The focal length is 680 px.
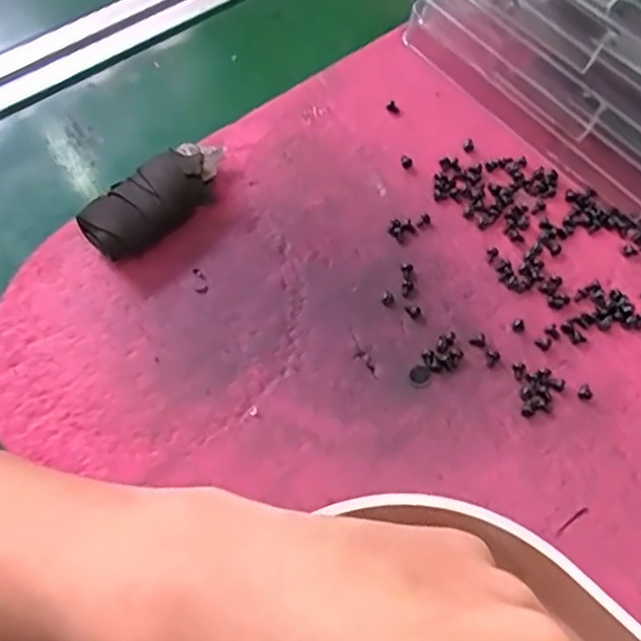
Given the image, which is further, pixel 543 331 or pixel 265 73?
pixel 265 73

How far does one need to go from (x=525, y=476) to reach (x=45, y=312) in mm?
205

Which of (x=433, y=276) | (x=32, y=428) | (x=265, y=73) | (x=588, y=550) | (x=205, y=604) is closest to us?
(x=205, y=604)

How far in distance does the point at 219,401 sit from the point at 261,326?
0.04 metres

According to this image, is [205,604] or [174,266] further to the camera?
[174,266]

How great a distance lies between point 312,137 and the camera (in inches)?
13.03

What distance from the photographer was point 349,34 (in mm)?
423

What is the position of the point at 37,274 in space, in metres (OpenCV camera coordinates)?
(-0.124, -0.020, 0.300)

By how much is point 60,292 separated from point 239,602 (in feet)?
0.61

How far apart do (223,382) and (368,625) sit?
13.6 centimetres

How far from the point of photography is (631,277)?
0.954 feet

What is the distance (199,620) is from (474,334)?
0.545ft

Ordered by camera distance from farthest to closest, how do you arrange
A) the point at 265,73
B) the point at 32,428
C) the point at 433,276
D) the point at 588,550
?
the point at 265,73 → the point at 433,276 → the point at 32,428 → the point at 588,550

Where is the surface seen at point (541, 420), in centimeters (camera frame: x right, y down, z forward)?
(8.5, 3.8, 26.3)

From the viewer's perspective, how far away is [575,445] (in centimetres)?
25.8

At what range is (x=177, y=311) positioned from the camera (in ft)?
0.94

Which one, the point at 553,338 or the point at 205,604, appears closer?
the point at 205,604

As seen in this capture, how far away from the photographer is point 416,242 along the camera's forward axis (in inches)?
11.92

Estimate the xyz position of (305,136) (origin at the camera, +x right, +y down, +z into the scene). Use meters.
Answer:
(-0.007, -0.089, 0.331)

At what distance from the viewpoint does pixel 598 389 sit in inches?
10.53

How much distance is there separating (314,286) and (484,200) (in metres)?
0.09

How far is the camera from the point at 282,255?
300mm

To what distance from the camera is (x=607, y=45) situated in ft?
0.91
